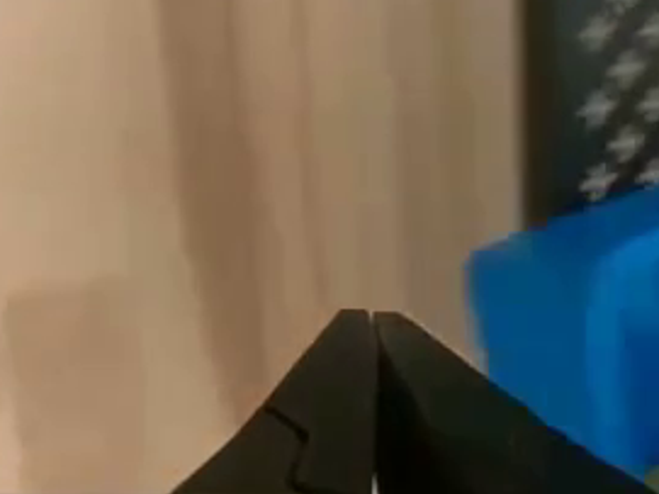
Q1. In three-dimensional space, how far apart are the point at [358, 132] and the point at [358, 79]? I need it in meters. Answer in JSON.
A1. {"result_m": 0.020}

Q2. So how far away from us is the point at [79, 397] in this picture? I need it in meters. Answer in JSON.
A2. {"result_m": 0.281}

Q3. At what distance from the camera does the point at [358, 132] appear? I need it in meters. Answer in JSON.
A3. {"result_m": 0.297}

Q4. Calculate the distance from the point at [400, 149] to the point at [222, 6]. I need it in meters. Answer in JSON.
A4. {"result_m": 0.086}

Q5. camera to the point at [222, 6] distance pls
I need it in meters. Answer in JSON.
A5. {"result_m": 0.271}

